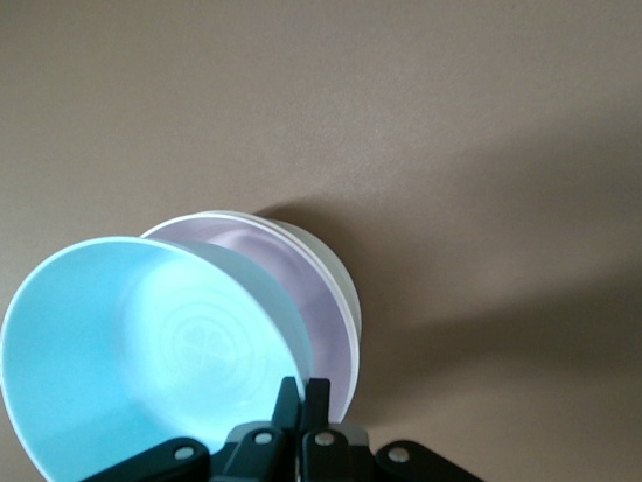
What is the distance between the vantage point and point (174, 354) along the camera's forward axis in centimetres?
20.5

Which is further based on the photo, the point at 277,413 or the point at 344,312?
the point at 344,312

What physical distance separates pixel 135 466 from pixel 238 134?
172 millimetres

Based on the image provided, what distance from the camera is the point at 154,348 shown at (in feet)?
0.672

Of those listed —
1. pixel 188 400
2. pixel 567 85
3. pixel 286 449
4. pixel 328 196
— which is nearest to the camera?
pixel 286 449

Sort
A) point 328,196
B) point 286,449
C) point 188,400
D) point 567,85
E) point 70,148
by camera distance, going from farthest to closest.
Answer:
point 70,148, point 328,196, point 188,400, point 567,85, point 286,449

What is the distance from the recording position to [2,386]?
16.9 centimetres

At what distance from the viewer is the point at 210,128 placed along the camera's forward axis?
9.68 inches

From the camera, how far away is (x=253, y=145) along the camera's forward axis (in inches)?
9.39

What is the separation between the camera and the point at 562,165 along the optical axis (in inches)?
7.43

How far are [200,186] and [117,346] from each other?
0.096m

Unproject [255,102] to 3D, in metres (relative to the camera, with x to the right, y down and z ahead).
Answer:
(-0.034, -0.072, 0.234)

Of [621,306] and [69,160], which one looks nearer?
[621,306]

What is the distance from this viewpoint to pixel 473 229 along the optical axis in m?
0.207

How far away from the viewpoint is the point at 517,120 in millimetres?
192

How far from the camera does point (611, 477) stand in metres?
0.204

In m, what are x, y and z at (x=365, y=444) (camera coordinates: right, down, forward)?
(0.013, 0.057, 0.125)

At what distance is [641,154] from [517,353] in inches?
3.97

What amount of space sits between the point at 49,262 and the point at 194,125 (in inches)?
4.53

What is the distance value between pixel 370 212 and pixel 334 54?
0.256ft

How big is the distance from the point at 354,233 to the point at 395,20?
10.1cm

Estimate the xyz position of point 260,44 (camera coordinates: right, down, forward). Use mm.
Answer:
(-30, -99, 228)
